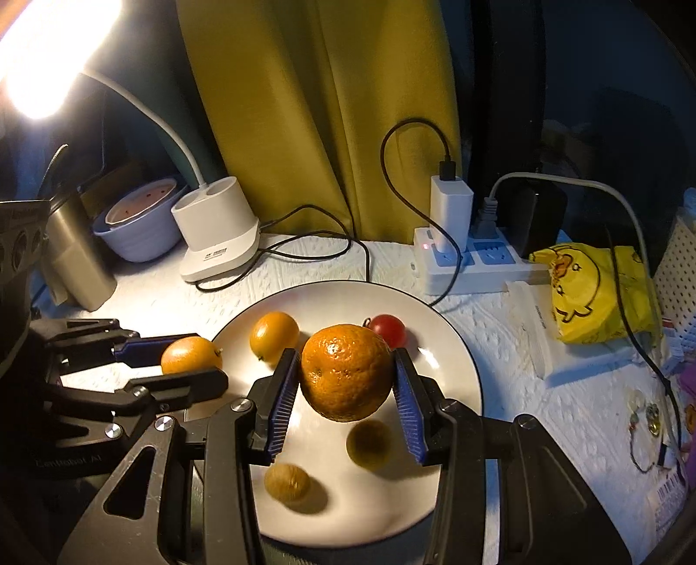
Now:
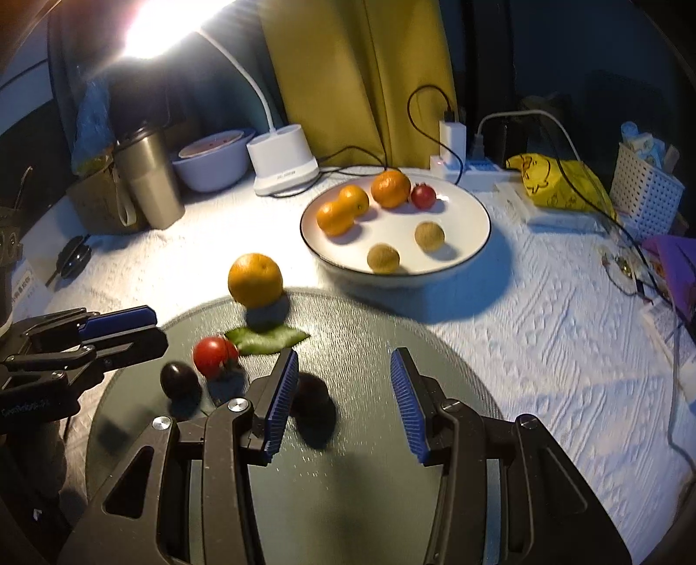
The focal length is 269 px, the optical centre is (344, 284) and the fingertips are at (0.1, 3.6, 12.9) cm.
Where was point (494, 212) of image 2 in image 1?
[498, 345]
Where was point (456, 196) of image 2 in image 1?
[437, 330]
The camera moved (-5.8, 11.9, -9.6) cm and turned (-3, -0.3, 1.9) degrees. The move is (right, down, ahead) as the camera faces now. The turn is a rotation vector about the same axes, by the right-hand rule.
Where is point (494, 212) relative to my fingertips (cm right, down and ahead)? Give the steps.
In image 1: (498, 345)
Lens distortion: too large to triangulate
Depth: about 27.2 cm
Right of the camera: about 17.6 cm
Down from the camera: about -8.5 cm
From the fingertips = (right, down, depth) - fingertips = (17.6, -8.5, 27.2) - (0.1, 3.6, 12.9) = (17.5, -12.1, 14.3) cm
Would closing now pinch that exact spot? no
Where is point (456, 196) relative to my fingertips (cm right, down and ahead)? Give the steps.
In image 1: (437, 330)
Lens distortion: too large to triangulate
Depth: about 26.2 cm
Right of the camera: about 12.2 cm
Down from the camera: about -9.5 cm
From the fingertips = (right, down, depth) - fingertips = (12.2, -9.5, 26.2) - (0.1, 3.6, 12.9) = (12.1, -13.1, 13.3) cm
Would closing now pinch that exact spot? no
